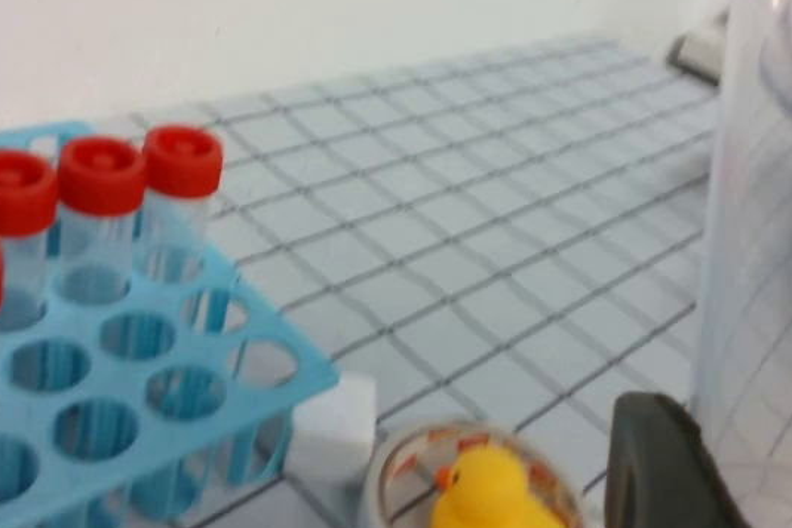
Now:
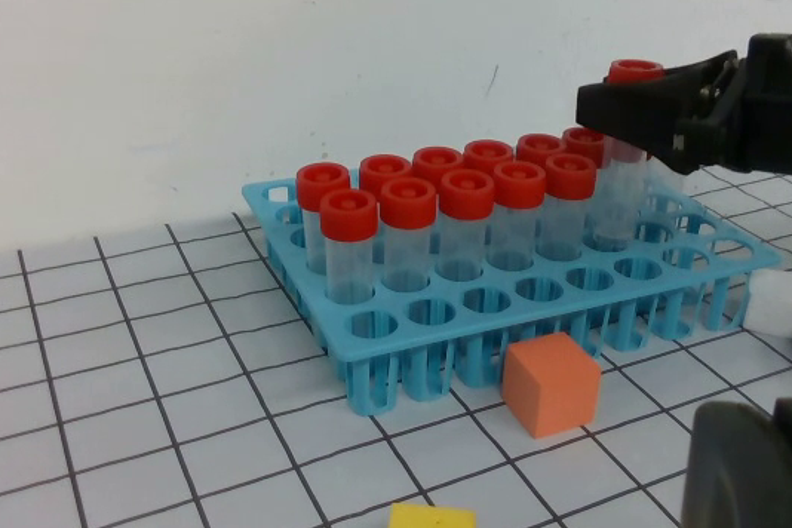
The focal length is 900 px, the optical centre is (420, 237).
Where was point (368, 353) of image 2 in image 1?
out of view
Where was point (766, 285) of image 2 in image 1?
[317, 410]
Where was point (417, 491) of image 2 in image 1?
out of view
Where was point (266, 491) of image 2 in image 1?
out of view
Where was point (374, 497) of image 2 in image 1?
out of view
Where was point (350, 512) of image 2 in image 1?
out of view
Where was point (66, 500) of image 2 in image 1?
out of view
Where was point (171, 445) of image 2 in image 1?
out of view
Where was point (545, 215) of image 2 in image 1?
out of view
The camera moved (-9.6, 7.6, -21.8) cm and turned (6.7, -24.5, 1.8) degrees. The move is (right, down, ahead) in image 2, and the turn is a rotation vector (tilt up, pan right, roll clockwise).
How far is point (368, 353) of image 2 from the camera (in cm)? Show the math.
In image 1: out of view, so can't triangulate
Depth ~ 41.3 cm
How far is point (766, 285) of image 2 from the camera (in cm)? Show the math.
In image 1: (317, 410)
Lens distortion: small
Without the rotation = (317, 410) rotated by (-6.7, 24.5, -1.8) degrees = (723, 532)
Disparity in y = 532 - 285 = 247 px
Pixels from centre = 532 - 237 = 295 px
Depth = (focal length * move down - pixels from centre * move ahead) / disparity = (900 * 7.6 - 295 * (-21.8)) / 247 = (6840 - (-6431)) / 247 = 13271 / 247 = 53.7 cm
